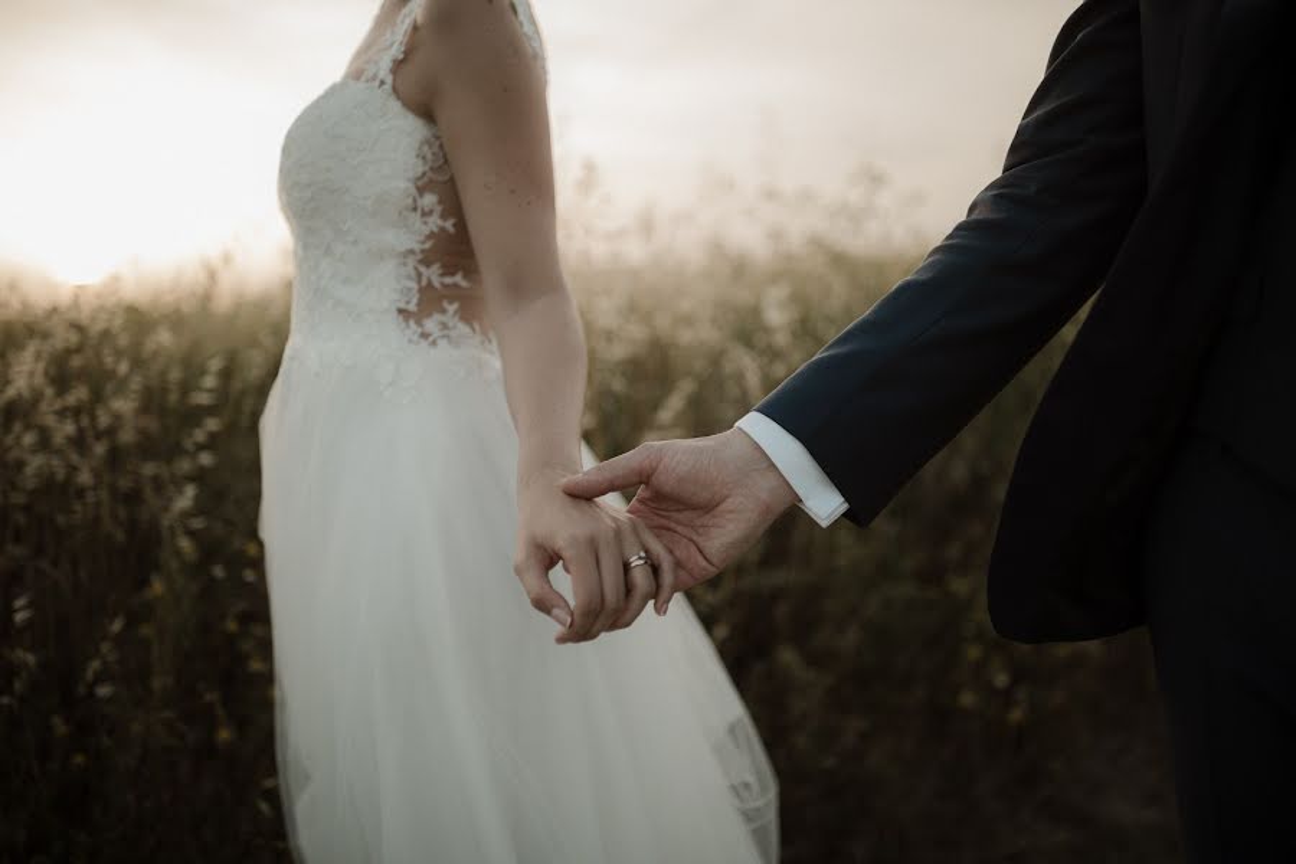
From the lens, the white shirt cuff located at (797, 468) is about 30.3in away.
